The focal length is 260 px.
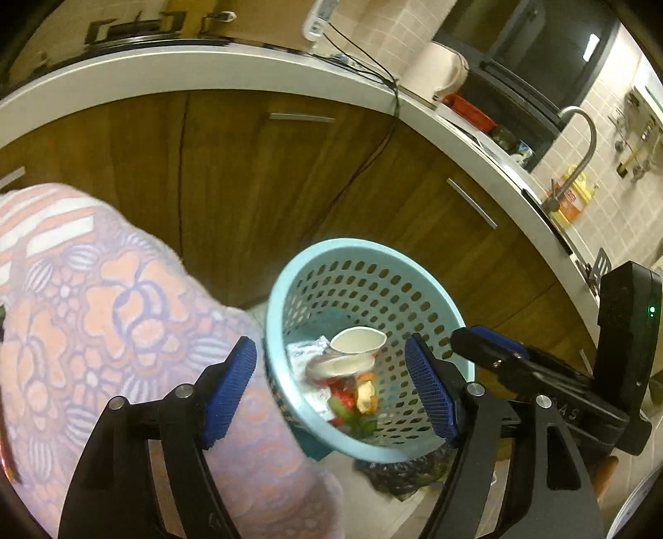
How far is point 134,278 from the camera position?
13.5cm

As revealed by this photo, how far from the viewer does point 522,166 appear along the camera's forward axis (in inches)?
28.67

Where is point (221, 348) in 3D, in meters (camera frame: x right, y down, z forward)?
(-0.068, 0.046, 0.143)

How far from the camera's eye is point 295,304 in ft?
1.12

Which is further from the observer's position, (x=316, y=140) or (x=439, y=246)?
(x=439, y=246)

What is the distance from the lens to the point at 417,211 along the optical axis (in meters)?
0.56

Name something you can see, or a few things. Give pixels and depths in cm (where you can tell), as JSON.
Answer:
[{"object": "sink tap", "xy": [592, 138]}, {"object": "patterned tablecloth", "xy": [104, 311]}, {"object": "light blue perforated trash basket", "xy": [365, 253], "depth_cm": 34.3}, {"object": "green vegetable scrap", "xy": [361, 425], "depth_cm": 34.8}, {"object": "dark bag", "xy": [406, 473], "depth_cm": 61.0}]

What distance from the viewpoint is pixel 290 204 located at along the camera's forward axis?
0.57 meters

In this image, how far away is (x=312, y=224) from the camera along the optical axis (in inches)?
27.97

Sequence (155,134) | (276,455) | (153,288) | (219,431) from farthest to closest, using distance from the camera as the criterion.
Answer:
(155,134), (153,288), (276,455), (219,431)

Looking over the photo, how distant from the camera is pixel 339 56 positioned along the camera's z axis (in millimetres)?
584

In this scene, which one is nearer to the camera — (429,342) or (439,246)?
(429,342)

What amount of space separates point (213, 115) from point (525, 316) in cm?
68.6

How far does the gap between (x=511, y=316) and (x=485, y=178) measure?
0.31m

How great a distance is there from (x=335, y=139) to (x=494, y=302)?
0.49 m

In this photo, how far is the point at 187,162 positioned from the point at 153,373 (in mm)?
311

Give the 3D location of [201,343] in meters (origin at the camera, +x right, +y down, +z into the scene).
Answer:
(-0.080, 0.042, 0.138)

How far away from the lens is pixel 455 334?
15.5 centimetres
